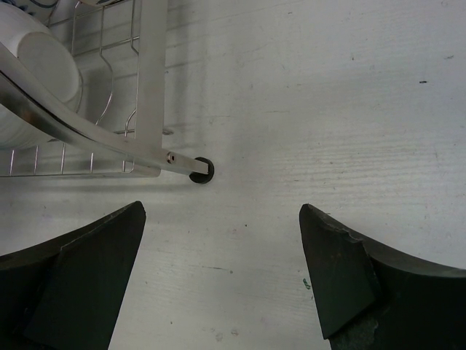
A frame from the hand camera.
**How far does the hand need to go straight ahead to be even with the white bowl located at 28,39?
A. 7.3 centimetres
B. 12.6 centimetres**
B

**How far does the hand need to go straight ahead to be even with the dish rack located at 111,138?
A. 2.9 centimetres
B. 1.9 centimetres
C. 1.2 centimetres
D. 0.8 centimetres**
A

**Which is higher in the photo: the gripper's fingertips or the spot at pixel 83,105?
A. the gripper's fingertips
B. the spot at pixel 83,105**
B

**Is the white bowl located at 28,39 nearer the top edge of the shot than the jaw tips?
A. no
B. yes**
B

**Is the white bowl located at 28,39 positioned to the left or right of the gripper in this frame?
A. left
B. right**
A

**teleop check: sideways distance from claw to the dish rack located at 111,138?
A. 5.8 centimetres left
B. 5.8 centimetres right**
A

